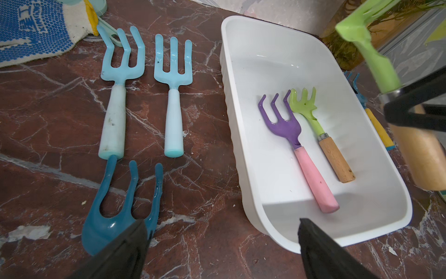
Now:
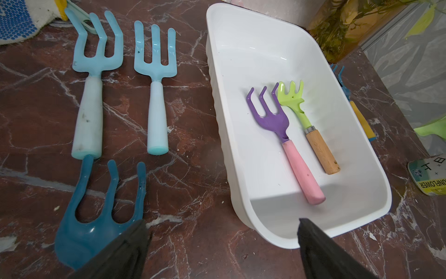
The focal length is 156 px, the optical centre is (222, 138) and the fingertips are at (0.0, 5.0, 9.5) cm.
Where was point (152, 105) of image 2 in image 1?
[169, 110]
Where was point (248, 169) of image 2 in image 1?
[260, 174]
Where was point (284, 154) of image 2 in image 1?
[295, 161]
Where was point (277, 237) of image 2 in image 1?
[288, 242]
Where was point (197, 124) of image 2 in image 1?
[210, 129]
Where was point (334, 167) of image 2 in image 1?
[348, 175]
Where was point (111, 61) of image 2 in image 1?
[134, 70]
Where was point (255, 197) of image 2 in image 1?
[267, 202]
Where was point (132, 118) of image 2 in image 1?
[151, 123]
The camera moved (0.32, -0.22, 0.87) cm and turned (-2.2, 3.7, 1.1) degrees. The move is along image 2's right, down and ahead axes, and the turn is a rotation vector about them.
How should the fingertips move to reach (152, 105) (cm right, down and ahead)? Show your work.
In image 1: (169, 110)
Lens distortion: small
Corrected for the turn = (169, 110) rotated by (2.2, -3.7, -1.1) degrees = (156, 104)
Shift in x = 156 - 152 = 4 px, too small to triangulate
Depth by eye ~ 21.4 cm
Right of the camera ~ -9.5 cm
Down from the camera ~ -4.3 cm
Offset = (right, down, depth) - fingertips = (-9.5, -4.3, 21.4) - (0.0, 5.0, 9.5) = (-9.5, -9.3, 11.9) cm
If I closed now, would that point be between the fingertips? no
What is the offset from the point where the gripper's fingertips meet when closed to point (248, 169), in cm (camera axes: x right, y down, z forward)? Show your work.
In image 1: (260, 174)
Lens distortion: small
Corrected for the turn = (260, 174) rotated by (2.2, -3.7, -1.1) degrees = (250, 167)
Shift in x = 250 - 248 = 2 px, too small to triangulate
Depth by eye ~ 24.3 cm
Right of the camera ~ 4.2 cm
Down from the camera ~ 4.5 cm
Offset = (right, down, depth) - fingertips = (4.2, 4.5, 24.3) - (0.0, 5.0, 9.5) = (4.2, -0.5, 14.8) cm
If I closed now, would that point be between the fingertips? no
